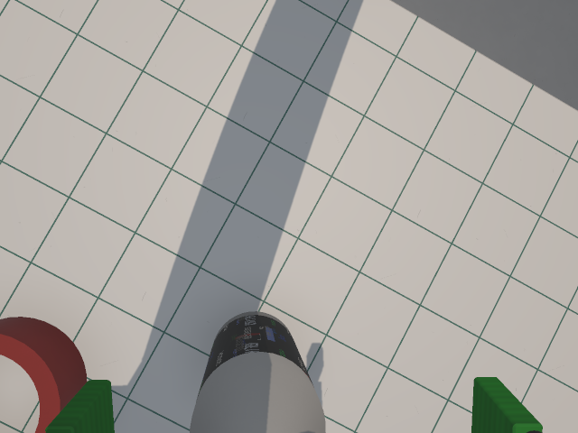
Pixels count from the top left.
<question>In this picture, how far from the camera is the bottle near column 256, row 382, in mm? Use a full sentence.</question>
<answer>Relative to the camera, the bottle near column 256, row 382 sits at a depth of 199 mm.</answer>
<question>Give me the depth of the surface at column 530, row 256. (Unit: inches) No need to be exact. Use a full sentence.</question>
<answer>The surface at column 530, row 256 sits 14 in from the camera.</answer>
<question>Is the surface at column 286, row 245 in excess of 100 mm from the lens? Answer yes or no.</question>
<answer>yes</answer>
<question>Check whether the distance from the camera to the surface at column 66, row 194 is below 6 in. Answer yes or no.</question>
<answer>no</answer>
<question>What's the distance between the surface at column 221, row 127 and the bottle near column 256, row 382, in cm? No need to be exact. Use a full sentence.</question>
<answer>The direct distance between the surface at column 221, row 127 and the bottle near column 256, row 382 works out to 21 cm.</answer>
